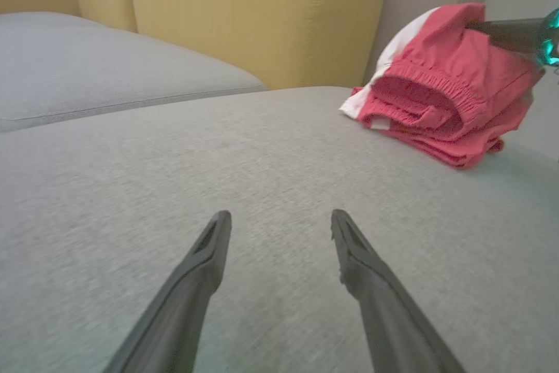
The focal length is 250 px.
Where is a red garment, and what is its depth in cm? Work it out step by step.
Pixel: (445, 77)
Edge pixels: (390, 41), (509, 131)
Apparent size = √((509 - 390)² + (131 - 41)²) = 149 px
Physical size ≈ 15.6 cm
Depth = focal length · physical size / apparent size = 250 · 15.6 / 149 = 26.2 cm
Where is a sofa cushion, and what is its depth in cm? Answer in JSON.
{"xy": [259, 155], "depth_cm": 20.3}
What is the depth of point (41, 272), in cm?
10.3
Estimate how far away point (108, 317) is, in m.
0.093
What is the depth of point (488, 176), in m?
0.250
